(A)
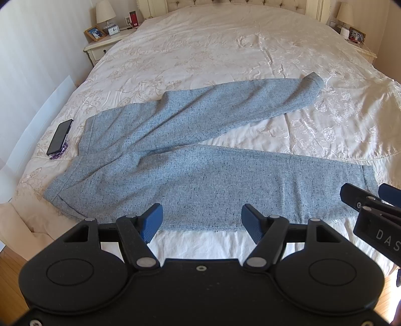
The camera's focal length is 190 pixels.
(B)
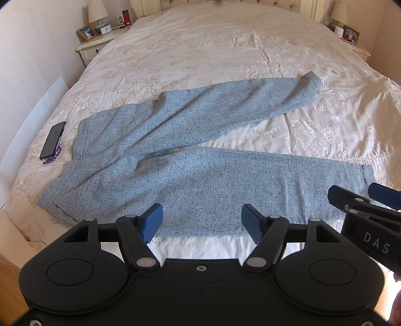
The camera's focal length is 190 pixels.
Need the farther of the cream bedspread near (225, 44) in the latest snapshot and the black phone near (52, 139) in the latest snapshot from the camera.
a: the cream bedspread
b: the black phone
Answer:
a
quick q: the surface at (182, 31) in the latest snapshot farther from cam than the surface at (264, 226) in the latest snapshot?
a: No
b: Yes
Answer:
b
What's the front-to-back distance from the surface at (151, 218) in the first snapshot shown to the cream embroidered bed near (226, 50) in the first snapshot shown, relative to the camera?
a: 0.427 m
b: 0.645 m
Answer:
b
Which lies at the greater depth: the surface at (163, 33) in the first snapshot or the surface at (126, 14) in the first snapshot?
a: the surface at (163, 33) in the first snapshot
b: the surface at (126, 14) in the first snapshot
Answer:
b
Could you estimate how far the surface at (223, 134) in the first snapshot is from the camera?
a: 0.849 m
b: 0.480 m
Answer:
b
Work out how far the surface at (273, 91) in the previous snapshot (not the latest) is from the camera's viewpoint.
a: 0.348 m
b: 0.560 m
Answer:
b
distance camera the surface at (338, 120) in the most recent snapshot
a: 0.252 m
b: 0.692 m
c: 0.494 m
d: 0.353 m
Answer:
c
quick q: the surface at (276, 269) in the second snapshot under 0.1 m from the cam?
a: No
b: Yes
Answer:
b
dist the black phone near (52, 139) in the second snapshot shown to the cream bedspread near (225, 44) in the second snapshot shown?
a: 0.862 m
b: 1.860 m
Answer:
a
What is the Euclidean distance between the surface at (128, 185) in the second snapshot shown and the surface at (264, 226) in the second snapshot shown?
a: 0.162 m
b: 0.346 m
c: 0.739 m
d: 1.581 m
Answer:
b
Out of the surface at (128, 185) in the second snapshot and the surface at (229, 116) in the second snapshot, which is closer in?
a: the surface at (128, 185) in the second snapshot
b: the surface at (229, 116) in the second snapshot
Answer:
a
